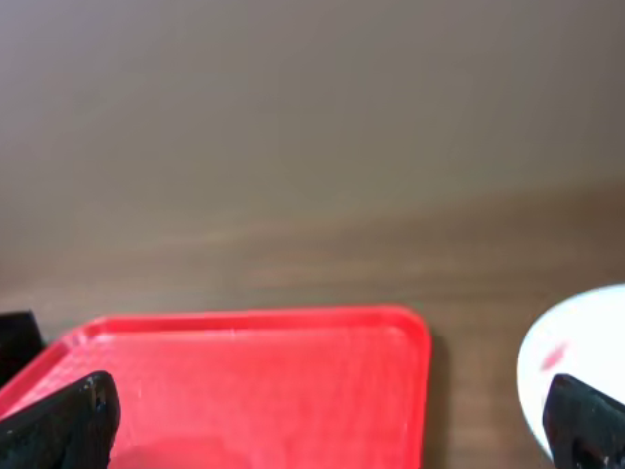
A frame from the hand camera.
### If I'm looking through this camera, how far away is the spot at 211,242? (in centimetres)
68.2 cm

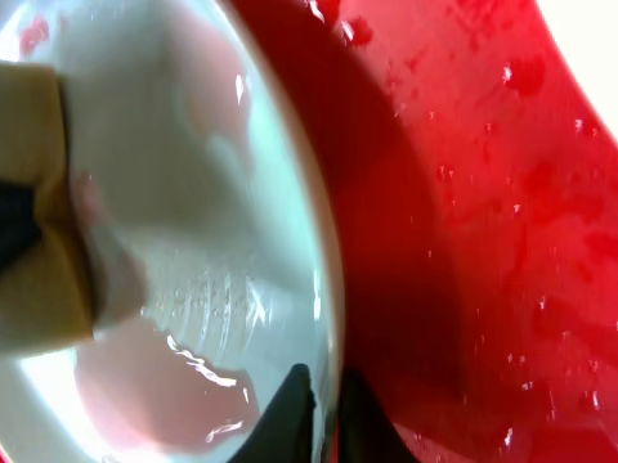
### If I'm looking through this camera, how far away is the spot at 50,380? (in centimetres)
16.0 cm

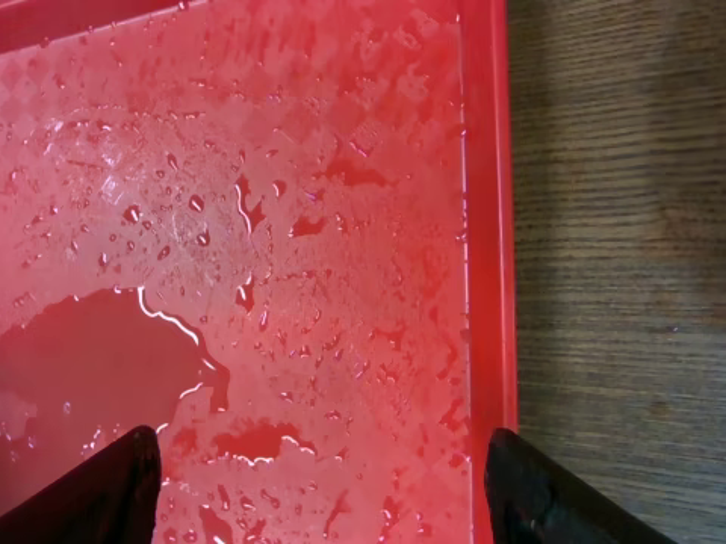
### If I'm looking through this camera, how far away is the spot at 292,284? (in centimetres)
18.2 cm

